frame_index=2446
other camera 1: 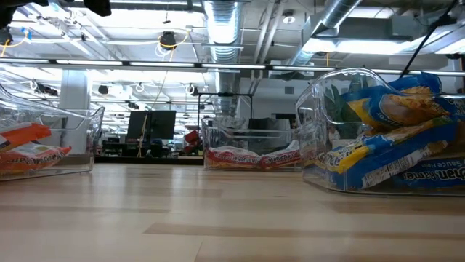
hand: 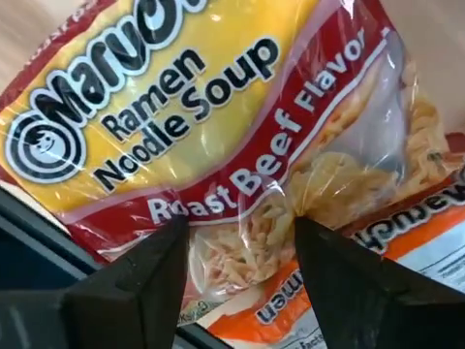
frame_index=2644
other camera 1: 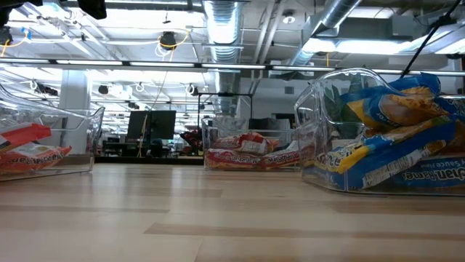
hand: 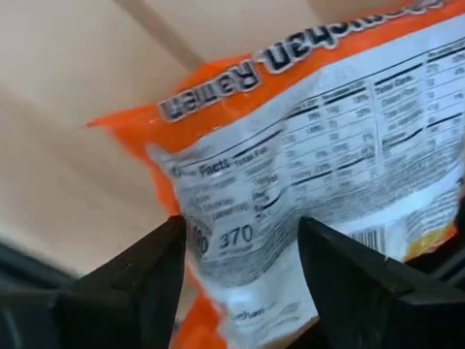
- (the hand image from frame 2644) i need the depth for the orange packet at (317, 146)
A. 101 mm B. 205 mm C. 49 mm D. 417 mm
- A.
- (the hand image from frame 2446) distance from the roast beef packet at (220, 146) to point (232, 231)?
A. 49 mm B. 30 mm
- B.
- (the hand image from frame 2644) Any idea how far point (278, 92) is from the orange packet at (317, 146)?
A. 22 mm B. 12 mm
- A.
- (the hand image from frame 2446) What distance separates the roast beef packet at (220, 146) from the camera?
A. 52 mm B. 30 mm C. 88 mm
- C.
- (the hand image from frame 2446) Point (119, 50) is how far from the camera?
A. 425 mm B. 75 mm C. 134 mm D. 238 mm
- B.
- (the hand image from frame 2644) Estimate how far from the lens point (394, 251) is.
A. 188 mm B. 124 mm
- B.
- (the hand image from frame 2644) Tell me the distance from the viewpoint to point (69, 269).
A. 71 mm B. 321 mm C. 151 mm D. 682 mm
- C.
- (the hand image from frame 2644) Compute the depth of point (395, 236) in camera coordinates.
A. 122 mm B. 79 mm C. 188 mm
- A.
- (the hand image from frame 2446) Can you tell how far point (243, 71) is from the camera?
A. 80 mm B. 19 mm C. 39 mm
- A.
